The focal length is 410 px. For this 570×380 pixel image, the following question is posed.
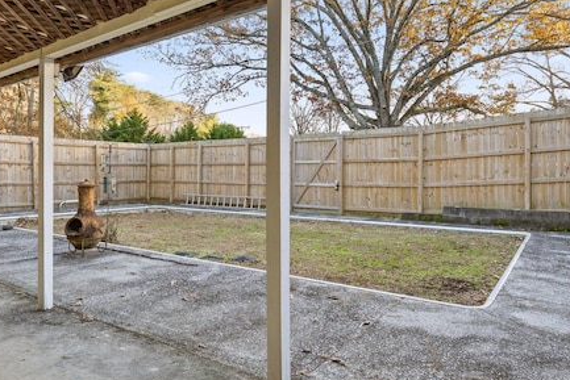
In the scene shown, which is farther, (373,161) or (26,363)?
(373,161)

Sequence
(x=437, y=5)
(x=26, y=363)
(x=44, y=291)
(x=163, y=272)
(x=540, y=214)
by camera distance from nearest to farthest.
(x=26, y=363), (x=44, y=291), (x=163, y=272), (x=540, y=214), (x=437, y=5)

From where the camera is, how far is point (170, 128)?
21.6 m

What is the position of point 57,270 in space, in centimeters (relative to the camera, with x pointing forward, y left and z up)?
(454, 257, -90)

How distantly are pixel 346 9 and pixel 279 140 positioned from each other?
1244 cm

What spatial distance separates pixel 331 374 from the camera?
2327 mm

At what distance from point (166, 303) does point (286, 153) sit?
6.80 feet

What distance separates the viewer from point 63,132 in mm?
16766

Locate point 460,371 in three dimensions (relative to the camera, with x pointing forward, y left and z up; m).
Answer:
(2.40, -0.96, -1.00)

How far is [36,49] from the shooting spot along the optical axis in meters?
3.28

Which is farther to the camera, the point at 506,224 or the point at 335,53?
the point at 335,53

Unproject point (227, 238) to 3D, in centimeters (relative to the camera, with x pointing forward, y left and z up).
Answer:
(699, 99, -82)

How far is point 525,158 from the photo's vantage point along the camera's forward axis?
8025 mm

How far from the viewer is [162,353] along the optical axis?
2.52m

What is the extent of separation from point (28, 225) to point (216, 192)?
5378 mm

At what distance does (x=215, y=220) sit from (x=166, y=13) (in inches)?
291

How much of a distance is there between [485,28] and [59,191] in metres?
12.4

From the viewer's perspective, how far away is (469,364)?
2483mm

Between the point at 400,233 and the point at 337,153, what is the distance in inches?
127

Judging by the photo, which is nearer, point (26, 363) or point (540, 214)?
point (26, 363)

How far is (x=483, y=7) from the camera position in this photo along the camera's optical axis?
1130 cm

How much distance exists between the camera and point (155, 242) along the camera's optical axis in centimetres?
646

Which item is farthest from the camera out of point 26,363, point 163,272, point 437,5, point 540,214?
point 437,5
